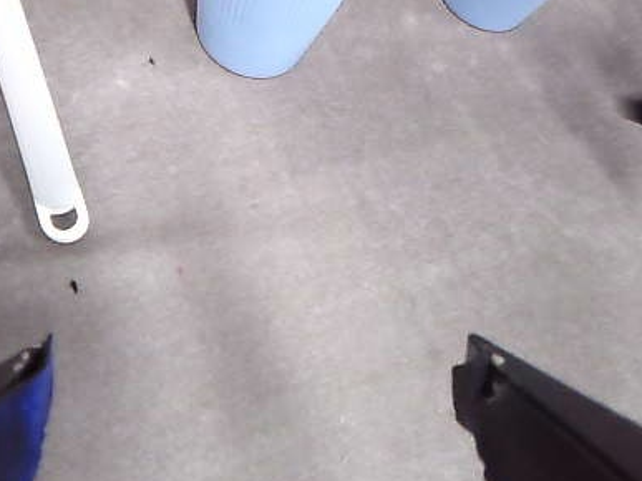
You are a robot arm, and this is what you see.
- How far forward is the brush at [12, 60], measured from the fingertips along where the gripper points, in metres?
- 0.205m.
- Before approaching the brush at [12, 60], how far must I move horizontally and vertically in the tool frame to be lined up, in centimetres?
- Left: 10.3cm / up: 2.0cm.
